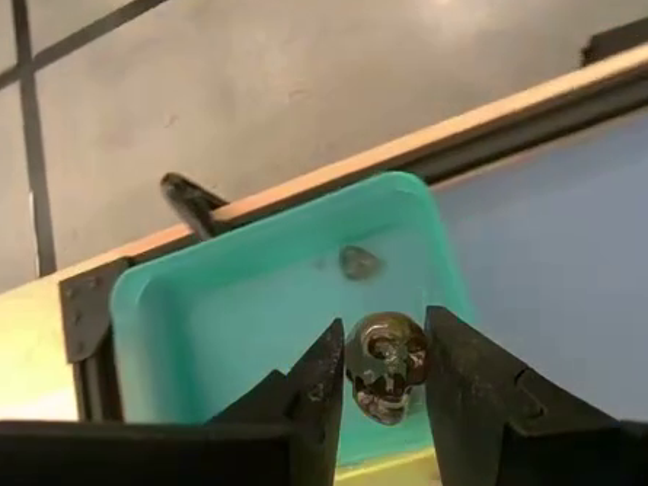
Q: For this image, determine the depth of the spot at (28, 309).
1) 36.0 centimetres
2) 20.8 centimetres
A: 1) 36.0 centimetres
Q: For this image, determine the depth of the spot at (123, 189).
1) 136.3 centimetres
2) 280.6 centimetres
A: 1) 136.3 centimetres
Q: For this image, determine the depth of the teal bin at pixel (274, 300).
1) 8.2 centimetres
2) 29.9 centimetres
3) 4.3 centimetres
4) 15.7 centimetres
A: 2) 29.9 centimetres
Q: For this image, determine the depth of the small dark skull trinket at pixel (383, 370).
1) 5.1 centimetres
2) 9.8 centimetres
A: 2) 9.8 centimetres
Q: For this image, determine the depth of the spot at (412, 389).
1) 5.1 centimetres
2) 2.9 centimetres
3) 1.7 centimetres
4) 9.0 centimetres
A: 4) 9.0 centimetres
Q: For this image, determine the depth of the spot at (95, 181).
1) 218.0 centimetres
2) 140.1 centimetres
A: 2) 140.1 centimetres
